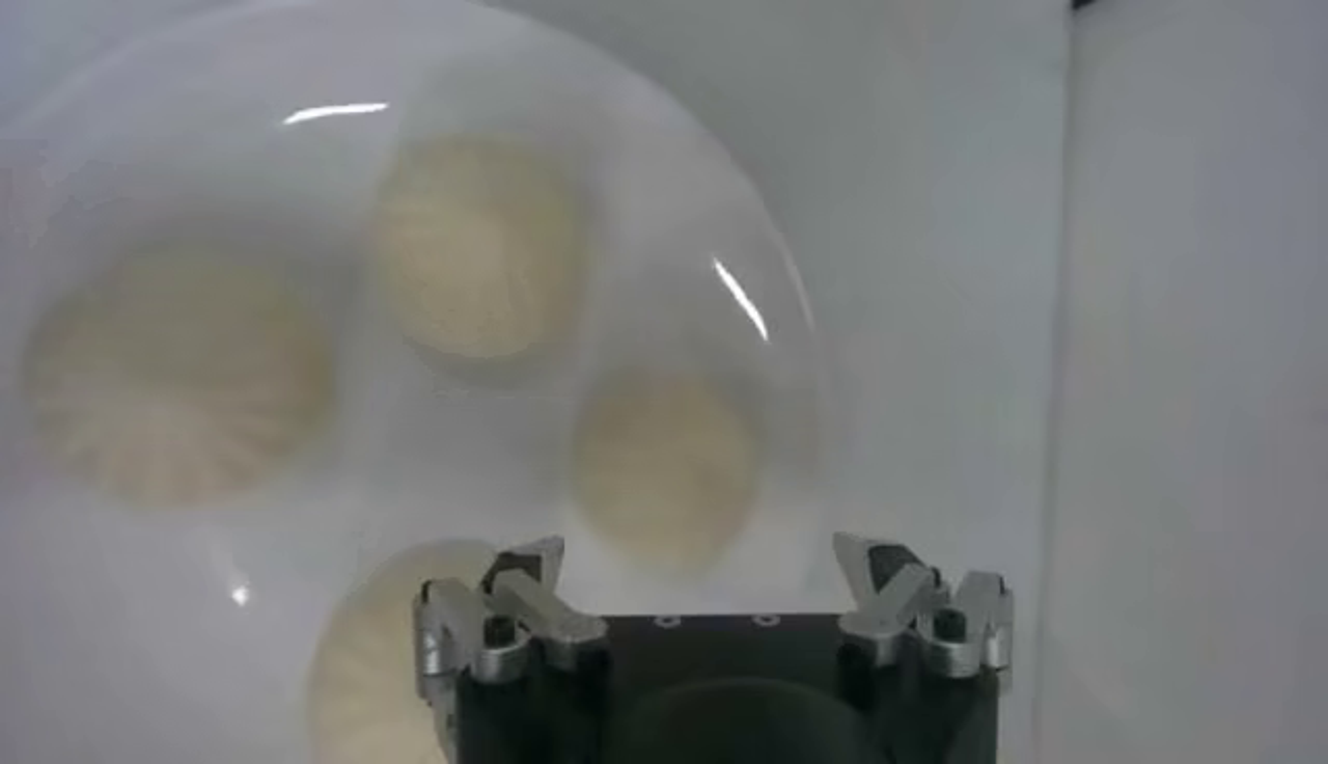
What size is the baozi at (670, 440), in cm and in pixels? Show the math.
Real size ≈ 8.7 cm
Edges: (647, 568), (683, 372)
Size in the image = √((683 - 647)² + (568 - 372)²) = 199 px
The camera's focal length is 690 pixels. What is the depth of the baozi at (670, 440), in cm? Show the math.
Depth = focal length · real size / size in the image = 690 · 8.7 / 199 = 30.2 cm
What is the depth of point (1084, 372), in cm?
39.2
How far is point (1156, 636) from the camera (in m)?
0.342
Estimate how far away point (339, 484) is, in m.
0.248
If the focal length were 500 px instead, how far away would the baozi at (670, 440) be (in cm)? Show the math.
Depth = focal length · real size / size in the image = 500 · 8.7 / 199 = 21.9 cm
